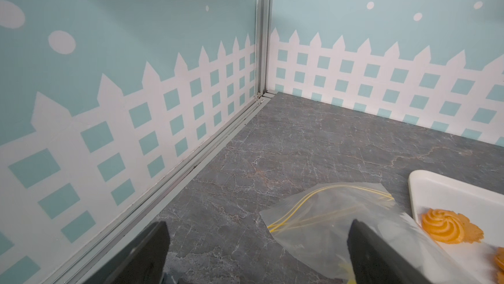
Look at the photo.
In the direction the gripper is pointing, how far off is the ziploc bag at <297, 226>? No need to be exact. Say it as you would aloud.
ten centimetres
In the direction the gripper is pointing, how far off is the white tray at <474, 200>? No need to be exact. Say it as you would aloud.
fifteen centimetres
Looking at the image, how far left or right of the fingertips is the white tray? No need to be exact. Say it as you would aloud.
thirty-two centimetres to the right
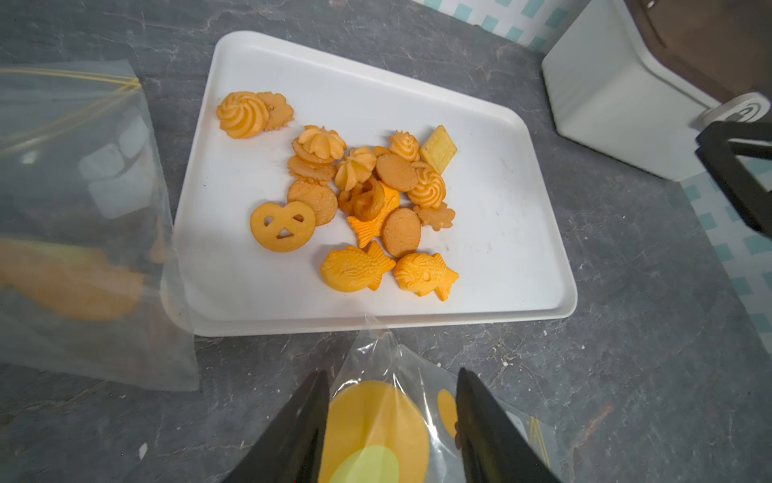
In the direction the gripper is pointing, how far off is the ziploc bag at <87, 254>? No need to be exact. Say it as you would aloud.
nine centimetres
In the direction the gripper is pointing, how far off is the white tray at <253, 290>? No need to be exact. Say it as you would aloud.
ten centimetres
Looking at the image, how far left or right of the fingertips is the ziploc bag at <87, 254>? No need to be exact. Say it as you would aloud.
nineteen centimetres to the left
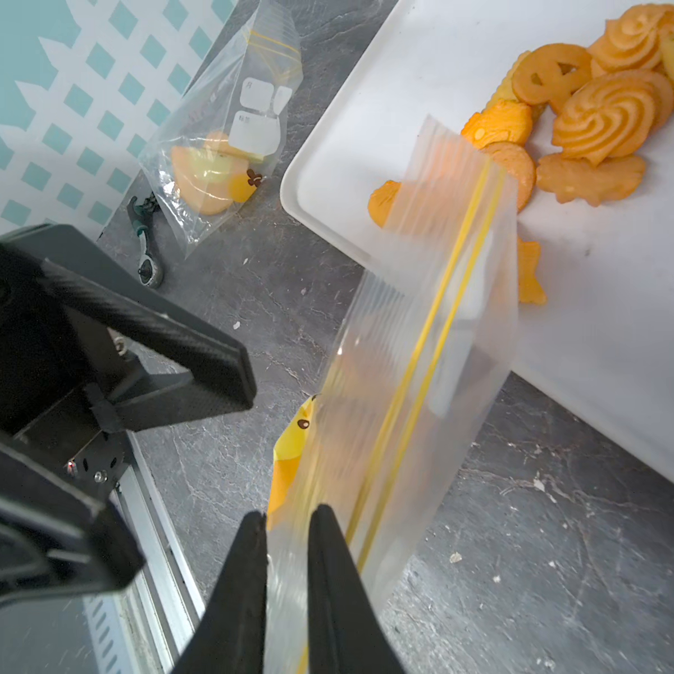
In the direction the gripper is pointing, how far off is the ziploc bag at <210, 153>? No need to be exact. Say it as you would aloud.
twenty-nine centimetres
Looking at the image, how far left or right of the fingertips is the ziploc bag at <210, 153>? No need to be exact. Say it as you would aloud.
six centimetres to the left
